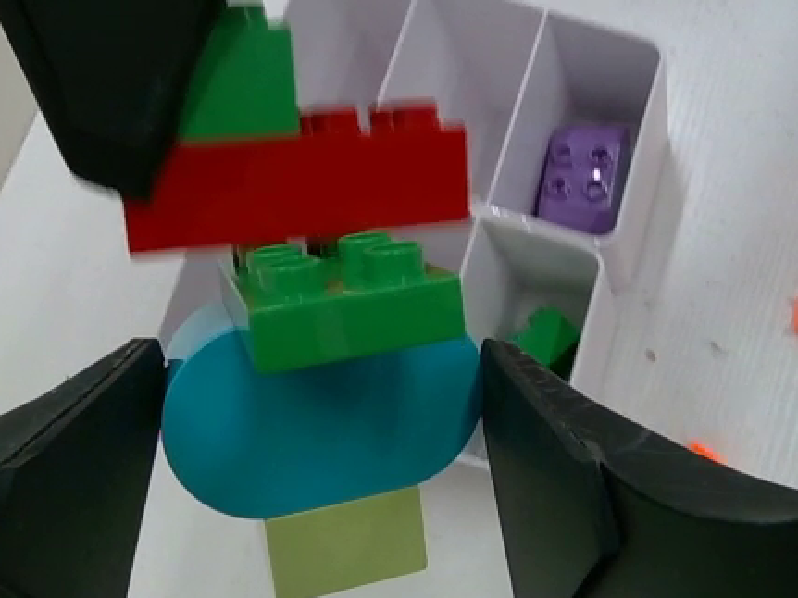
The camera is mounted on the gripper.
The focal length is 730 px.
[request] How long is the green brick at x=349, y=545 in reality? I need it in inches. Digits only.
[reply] 1.2
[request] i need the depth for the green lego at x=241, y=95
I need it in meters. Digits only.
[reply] 0.123
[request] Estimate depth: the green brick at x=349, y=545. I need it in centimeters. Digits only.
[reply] 14.2
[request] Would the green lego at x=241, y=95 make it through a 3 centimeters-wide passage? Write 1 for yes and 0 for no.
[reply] 1
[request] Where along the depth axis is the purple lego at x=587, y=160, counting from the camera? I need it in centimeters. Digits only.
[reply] 32.8
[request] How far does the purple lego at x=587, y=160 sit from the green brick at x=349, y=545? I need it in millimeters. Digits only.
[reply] 240
